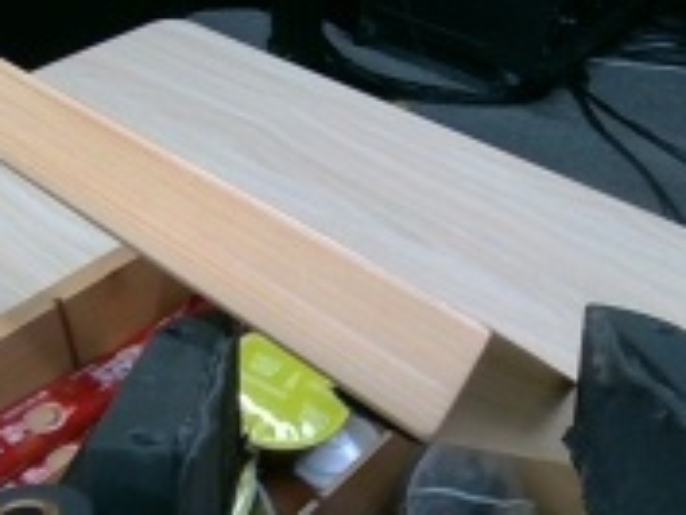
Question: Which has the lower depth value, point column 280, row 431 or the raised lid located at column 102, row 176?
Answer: It's the raised lid located at column 102, row 176.

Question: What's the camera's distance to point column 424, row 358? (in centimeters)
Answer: Roughly 7.4cm.

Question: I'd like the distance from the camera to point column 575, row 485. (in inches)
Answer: It's roughly 11.1in from the lens.

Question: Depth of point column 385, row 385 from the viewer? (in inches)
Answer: Point column 385, row 385 sits about 2.9in away.

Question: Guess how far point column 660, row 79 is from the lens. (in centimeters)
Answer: The depth is 200.3cm.

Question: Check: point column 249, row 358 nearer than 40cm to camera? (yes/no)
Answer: yes

